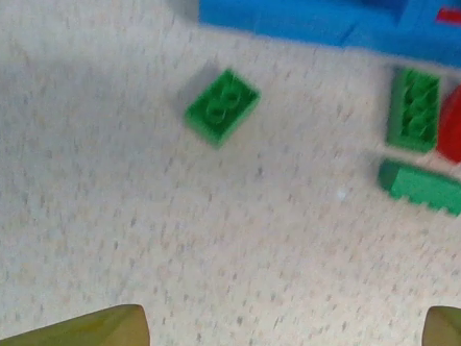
Q: Is the green brick at x=416, y=103 lost if only the left half of the frame is kept?
A: yes
Q: Does a tool sliding straight from the green lego at x=228, y=100 to the green brick at x=416, y=103 move toward the image's left edge?
A: no
